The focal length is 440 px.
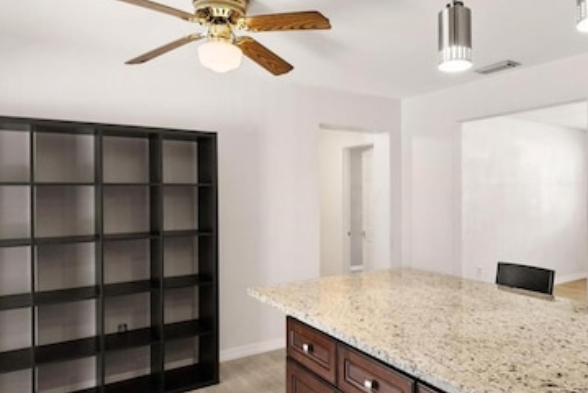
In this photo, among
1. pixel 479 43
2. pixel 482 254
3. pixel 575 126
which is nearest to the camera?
pixel 479 43

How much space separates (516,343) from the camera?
1273 millimetres

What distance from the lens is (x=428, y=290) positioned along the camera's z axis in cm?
201

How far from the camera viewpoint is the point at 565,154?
21.3 feet

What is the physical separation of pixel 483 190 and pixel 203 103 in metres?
3.52

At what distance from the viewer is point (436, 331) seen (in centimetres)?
141

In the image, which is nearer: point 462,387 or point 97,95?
point 462,387

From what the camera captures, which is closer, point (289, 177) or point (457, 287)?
point (457, 287)

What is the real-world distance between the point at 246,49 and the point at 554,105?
2.60 m

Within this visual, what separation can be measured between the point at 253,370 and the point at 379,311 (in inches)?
88.5

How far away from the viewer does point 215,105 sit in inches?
150

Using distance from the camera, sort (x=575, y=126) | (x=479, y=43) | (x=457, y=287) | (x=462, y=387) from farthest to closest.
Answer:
(x=575, y=126) → (x=479, y=43) → (x=457, y=287) → (x=462, y=387)

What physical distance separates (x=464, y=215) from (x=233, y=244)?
8.27 ft

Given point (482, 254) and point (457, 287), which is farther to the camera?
point (482, 254)

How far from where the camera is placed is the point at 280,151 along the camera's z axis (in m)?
4.11

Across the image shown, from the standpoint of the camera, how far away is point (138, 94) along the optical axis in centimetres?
354

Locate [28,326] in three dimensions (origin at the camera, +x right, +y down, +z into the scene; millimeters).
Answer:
(-1721, 865, 3150)

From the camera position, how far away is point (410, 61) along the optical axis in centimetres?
346

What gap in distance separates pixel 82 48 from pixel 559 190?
647cm

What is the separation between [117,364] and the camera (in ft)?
11.2

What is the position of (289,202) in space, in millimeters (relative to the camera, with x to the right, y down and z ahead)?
(-16, 57, 4157)

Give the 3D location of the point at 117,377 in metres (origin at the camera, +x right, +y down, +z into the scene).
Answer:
(-1.27, 1.34, 3.42)

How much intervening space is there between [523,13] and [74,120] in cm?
307
